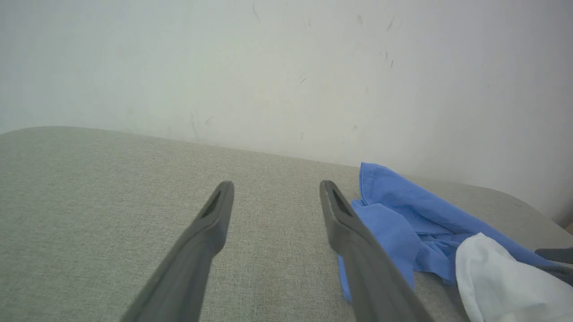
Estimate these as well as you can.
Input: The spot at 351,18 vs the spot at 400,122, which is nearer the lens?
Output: The spot at 351,18
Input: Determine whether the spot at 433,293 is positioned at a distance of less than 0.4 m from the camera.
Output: Yes
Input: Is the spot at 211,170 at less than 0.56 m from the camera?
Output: Yes
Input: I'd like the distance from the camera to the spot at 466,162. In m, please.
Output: 0.617 m
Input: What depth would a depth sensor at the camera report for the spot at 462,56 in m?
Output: 0.470 m
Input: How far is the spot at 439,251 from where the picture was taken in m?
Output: 0.216 m
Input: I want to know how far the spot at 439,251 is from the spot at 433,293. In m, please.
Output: 0.039 m
